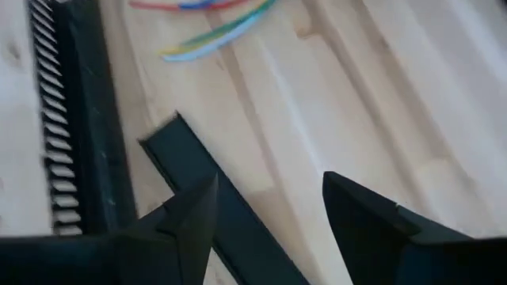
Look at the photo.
| up-down alignment to the black cover strip seen at 259,264, tool frame | down: 13.6 cm |
| remaining TCP advance to the black cover strip seen at 259,264 | 8.9 cm |
| the black cover strip seen at 259,264 L-R distance from jaws | left: 0.4 cm |
